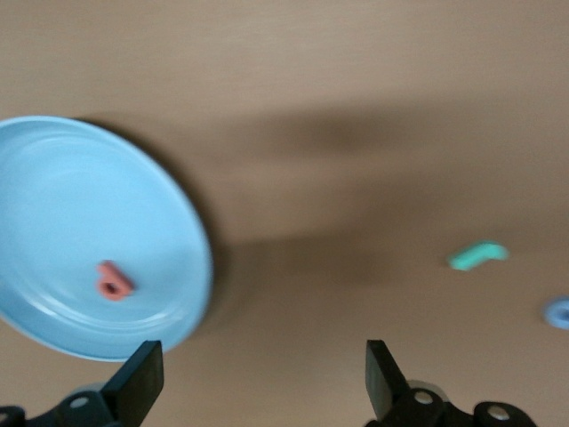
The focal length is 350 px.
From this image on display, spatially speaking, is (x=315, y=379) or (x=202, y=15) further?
(x=315, y=379)

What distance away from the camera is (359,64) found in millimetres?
210

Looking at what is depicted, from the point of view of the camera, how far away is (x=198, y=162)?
24.0 centimetres

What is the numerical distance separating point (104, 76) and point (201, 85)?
0.214 feet

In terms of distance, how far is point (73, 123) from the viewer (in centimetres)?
21.0

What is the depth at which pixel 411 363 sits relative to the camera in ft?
0.946

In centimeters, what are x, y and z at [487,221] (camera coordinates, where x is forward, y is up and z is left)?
(23.8, -0.3, -14.0)

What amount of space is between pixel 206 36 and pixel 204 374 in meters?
0.275

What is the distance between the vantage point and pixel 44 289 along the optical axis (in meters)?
0.283

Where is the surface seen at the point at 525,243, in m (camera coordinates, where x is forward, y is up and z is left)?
(0.242, -0.018, -0.169)

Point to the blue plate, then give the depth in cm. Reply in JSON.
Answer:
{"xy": [53, 196], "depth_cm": 25.5}

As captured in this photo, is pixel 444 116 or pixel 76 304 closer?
pixel 444 116

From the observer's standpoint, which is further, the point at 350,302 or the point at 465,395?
the point at 465,395

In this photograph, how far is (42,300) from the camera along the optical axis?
0.284 metres

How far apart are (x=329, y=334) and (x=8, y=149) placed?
10.74 inches

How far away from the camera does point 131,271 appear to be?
0.892 ft

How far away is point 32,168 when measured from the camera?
24.6cm

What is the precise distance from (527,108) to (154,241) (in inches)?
10.55
